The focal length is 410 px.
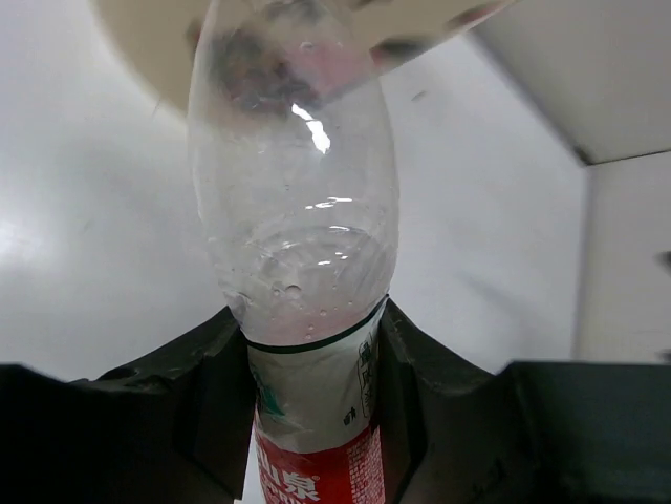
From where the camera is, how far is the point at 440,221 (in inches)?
21.13

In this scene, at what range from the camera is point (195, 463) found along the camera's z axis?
77 mm

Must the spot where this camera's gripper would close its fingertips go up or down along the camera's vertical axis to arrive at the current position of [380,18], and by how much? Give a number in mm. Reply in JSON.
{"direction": "up", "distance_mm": 123}

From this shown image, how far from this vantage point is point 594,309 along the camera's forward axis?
0.771 metres

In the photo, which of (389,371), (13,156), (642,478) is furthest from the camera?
(13,156)

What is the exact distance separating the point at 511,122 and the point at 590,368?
0.733m

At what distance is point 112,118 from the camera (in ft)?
0.970

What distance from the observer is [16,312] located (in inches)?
10.04

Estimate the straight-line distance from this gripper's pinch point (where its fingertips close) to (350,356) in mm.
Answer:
46

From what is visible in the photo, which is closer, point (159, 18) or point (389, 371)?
point (389, 371)

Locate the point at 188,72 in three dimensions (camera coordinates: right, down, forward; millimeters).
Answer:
(-95, -118, 264)

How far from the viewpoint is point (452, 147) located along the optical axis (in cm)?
56.3

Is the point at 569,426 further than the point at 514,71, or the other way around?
the point at 514,71

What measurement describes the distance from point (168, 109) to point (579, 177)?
2.749ft

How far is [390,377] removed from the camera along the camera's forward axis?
0.328ft

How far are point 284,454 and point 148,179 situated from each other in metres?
0.261

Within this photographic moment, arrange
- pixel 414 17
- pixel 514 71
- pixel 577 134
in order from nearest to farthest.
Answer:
pixel 414 17
pixel 514 71
pixel 577 134

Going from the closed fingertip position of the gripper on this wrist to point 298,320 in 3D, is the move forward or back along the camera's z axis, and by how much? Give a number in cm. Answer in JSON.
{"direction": "back", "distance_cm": 4.6}

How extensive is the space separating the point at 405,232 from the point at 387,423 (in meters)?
0.396

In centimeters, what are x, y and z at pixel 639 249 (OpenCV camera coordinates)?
(56.0, -1.2, 75.2)

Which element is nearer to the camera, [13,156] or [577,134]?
[13,156]

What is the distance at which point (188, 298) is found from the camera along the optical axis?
32.4 cm

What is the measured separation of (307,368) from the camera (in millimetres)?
102

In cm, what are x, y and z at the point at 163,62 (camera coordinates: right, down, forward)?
(-11.3, -12.6, 26.7)

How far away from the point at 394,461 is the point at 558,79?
76.4 cm

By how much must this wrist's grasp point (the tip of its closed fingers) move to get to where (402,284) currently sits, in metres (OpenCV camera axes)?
(0.084, 0.016, 0.333)
